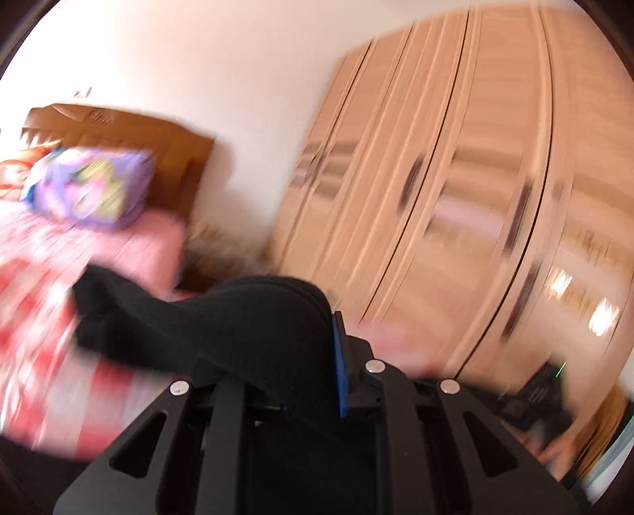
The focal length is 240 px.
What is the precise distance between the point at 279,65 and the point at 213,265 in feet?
4.92

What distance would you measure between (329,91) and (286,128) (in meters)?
0.46

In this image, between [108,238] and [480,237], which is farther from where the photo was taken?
[108,238]

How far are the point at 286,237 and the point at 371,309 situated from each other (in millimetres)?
919

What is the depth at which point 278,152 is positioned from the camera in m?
1.64

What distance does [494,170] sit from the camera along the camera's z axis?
20.28 inches

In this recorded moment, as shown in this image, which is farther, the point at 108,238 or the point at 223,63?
the point at 223,63

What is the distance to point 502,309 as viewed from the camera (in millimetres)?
453

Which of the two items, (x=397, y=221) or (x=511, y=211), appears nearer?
(x=511, y=211)

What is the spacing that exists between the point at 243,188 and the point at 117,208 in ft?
3.21

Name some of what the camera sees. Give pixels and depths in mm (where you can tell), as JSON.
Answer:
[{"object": "black pants", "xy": [222, 329]}, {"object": "wooden wardrobe", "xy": [455, 178], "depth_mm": 638}, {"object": "wooden headboard", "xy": [130, 139], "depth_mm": 1077}, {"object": "purple folded quilt", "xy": [91, 185]}, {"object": "pink checked bed", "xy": [36, 356]}]

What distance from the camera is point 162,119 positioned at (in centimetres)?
116.9

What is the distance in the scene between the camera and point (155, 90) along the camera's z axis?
1084 millimetres

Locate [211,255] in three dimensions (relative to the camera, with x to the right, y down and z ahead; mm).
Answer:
(-595, -30, 1313)

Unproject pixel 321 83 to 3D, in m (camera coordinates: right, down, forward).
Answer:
(0.046, -1.382, 1.543)

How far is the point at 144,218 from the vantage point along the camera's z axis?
1.06 meters

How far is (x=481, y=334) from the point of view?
48.9 centimetres

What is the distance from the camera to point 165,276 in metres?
0.76
